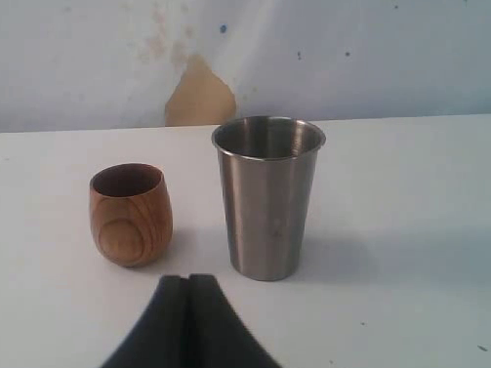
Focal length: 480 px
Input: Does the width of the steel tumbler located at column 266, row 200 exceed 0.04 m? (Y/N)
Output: Y.
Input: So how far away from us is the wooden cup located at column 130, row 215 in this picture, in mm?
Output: It's about 381 mm away.
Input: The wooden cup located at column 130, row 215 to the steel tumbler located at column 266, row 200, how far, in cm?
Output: roughly 10.8 cm
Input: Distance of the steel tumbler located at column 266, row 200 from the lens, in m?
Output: Roughly 0.355 m.
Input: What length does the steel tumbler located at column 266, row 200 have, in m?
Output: I make the steel tumbler located at column 266, row 200 about 0.133 m.
